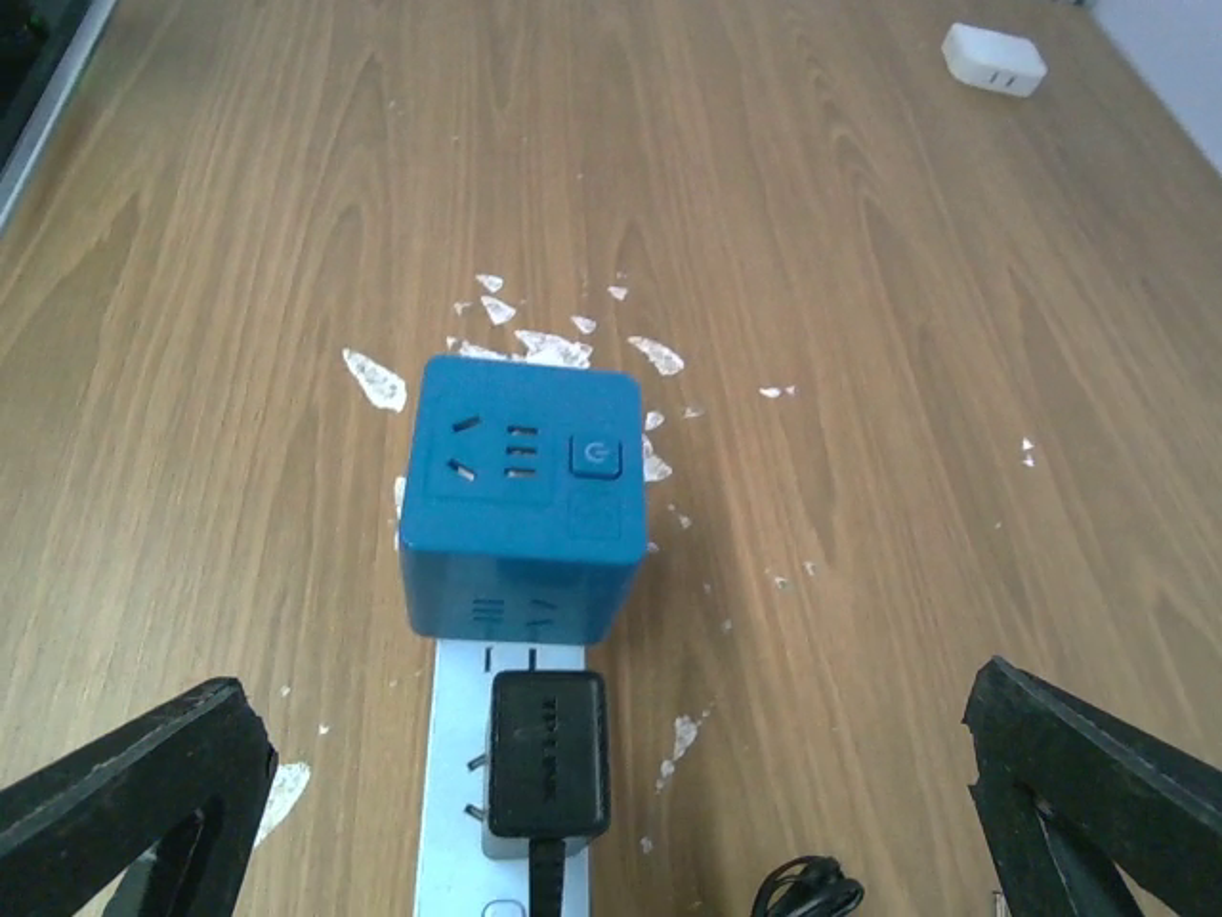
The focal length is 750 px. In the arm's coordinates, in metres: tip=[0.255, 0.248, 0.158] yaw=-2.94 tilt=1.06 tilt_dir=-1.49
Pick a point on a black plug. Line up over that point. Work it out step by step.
Black plug: pixel (548, 753)
Spot straight below the gripper: (546, 808)
Gap right in the picture ≈ 0.000 m
Gap up in the picture ≈ 0.010 m
Picture right, in the arm's axes = (cos(yaw), sin(yaw)) = (cos(-2.94), sin(-2.94)) = (-0.980, -0.200)
Picture up, in the arm's axes = (-sin(yaw), cos(yaw)) = (0.200, -0.980)
Move = gap right * picture right + gap up * picture up = 0.000 * (-0.980, -0.200) + 0.010 * (0.200, -0.980) = (0.002, -0.010) m
Goal = tip + move = (0.255, 0.248) + (0.002, -0.010) = (0.257, 0.238) m
Distance to move = sqrt(0.002^2 + (-0.010)^2) = 0.010 m
Lined up to begin with (within 0.02 m)? 0.010 < 0.02, so yes
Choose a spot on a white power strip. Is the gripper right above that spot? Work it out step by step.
White power strip: pixel (451, 841)
Spot straight below the gripper: (546, 808)
Gap right in the picture ≈ -0.018 m
Gap up in the picture ≈ -0.001 m
Picture right, in the arm's axes = (cos(yaw), sin(yaw)) = (cos(-2.94), sin(-2.94)) = (-0.980, -0.200)
Picture up, in the arm's axes = (-sin(yaw), cos(yaw)) = (0.200, -0.980)
Move = gap right * picture right + gap up * picture up = -0.018 * (-0.980, -0.200) + (-0.001) * (0.200, -0.980) = (0.017, 0.005) m
Goal = tip + move = (0.255, 0.248) + (0.017, 0.005) = (0.272, 0.253) m
Distance to move = sqrt(0.017^2 + 0.005^2) = 0.018 m
Lined up (within 0.02 m)? 0.018 < 0.02, so yes
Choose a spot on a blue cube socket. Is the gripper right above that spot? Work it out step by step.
Blue cube socket: pixel (522, 493)
Spot straight below the gripper: (546, 808)
Gap right in the picture ≈ -0.010 m
Gap up in the picture ≈ 0.068 m
Picture right, in the arm's axes = (cos(yaw), sin(yaw)) = (cos(-2.94), sin(-2.94)) = (-0.980, -0.200)
Picture up, in the arm's axes = (-sin(yaw), cos(yaw)) = (0.200, -0.980)
Move = gap right * picture right + gap up * picture up = -0.010 * (-0.980, -0.200) + 0.068 * (0.200, -0.980) = (0.023, -0.065) m
Goal = tip + move = (0.255, 0.248) + (0.023, -0.065) = (0.278, 0.183) m
Distance to move = sqrt(0.023^2 + (-0.065)^2) = 0.069 m
Lined up (within 0.02 m)? 0.069 >= 0.02, so no
